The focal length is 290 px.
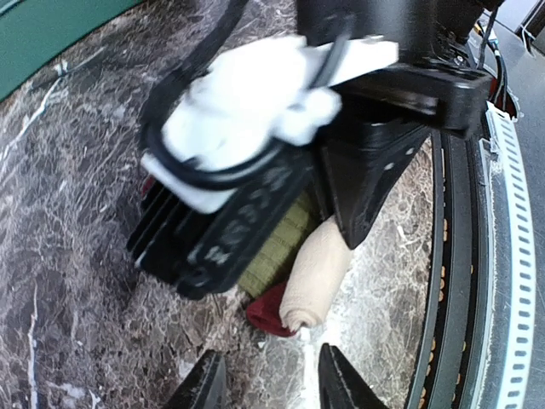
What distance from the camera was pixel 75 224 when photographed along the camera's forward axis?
0.525 ft

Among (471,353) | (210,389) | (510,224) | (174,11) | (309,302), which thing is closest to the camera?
(210,389)

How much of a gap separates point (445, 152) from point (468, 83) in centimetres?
18.0

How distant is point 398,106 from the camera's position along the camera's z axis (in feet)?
0.28

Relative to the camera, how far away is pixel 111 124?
0.19 m

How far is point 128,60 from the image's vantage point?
21.7 centimetres

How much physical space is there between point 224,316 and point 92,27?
299mm

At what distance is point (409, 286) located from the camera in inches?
6.59

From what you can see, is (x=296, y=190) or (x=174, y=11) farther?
(x=174, y=11)

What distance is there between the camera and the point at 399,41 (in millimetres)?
75

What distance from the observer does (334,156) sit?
104 millimetres

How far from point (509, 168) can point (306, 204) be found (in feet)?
0.74

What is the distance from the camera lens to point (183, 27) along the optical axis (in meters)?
0.24

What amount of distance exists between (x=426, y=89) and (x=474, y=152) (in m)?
0.21

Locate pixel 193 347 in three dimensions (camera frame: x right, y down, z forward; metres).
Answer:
(-0.039, 0.077, 0.143)

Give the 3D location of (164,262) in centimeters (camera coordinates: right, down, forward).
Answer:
(-2.5, 1.4, 7.0)

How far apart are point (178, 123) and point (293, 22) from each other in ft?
0.84

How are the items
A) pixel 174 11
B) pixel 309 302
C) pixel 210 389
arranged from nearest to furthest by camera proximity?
pixel 210 389
pixel 309 302
pixel 174 11

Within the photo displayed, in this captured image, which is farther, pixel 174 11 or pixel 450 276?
pixel 174 11

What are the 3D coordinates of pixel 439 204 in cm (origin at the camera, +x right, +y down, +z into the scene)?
(13.1, -0.1, 19.3)

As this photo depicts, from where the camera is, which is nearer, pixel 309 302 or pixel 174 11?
pixel 309 302

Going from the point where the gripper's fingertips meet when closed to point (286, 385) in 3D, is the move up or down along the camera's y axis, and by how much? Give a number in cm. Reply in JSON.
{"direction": "down", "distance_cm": 4.7}

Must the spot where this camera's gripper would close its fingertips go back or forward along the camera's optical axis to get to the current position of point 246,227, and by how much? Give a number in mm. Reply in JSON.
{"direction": "back", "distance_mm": 17}

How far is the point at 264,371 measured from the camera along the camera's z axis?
5.58 inches

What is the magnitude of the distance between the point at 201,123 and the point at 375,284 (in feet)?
0.48

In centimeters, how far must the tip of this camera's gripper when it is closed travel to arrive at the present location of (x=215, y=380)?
2.3

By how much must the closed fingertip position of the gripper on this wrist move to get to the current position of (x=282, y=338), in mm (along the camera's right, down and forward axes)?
(7, 21, 59)
